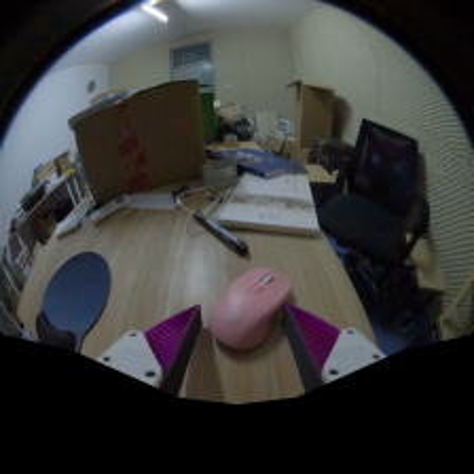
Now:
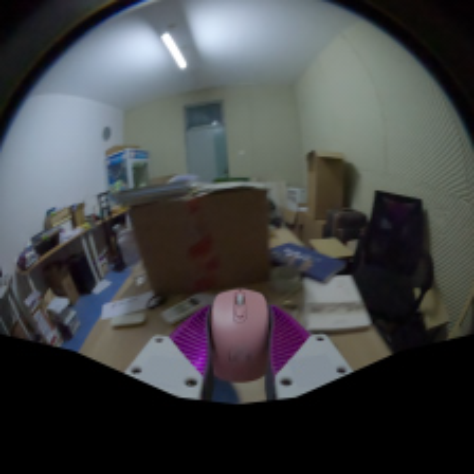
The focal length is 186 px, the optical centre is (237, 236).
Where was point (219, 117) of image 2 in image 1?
[207, 55]
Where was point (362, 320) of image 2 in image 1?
[307, 223]
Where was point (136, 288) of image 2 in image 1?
[86, 203]
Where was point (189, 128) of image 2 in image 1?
[175, 66]
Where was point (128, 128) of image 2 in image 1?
[113, 76]
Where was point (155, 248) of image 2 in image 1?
[92, 154]
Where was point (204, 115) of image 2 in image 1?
[191, 54]
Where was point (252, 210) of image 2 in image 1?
[178, 100]
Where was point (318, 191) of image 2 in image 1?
[304, 119]
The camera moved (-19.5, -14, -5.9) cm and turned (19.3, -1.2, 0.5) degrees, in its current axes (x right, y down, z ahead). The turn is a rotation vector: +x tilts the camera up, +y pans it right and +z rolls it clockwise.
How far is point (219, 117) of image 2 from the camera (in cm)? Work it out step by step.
In image 1: (207, 55)
Lens distortion: too large to triangulate
Estimated depth ≈ 329.1 cm
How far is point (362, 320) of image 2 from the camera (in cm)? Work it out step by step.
In image 1: (307, 223)
Lens distortion: too large to triangulate
Estimated depth ≈ 35.5 cm
